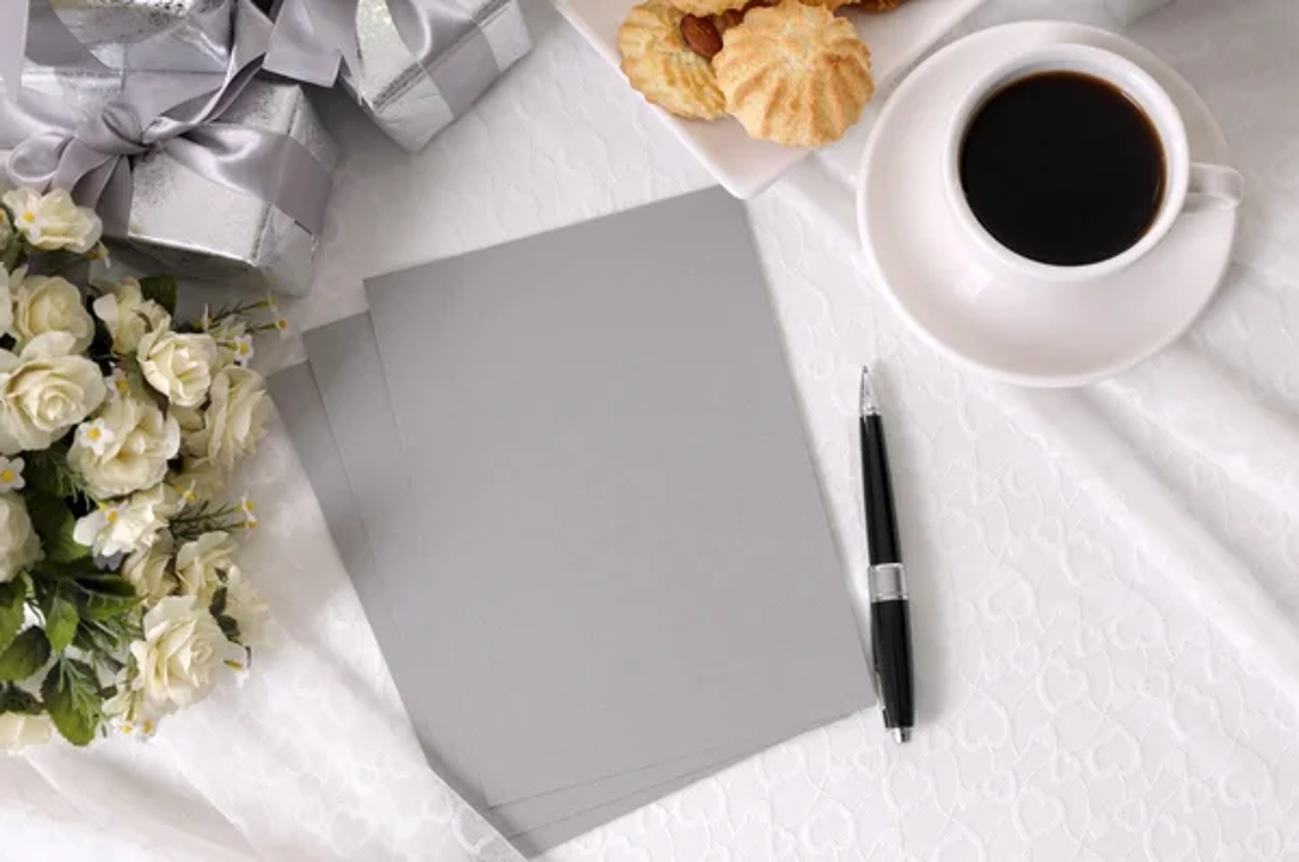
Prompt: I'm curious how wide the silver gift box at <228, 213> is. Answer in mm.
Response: 80

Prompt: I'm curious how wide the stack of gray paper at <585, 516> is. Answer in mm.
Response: 185

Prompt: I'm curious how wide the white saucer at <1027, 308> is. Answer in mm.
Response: 131

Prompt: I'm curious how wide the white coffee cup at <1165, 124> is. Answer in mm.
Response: 80

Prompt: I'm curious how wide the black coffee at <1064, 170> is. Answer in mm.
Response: 72

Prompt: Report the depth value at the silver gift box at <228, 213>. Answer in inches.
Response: 30.7

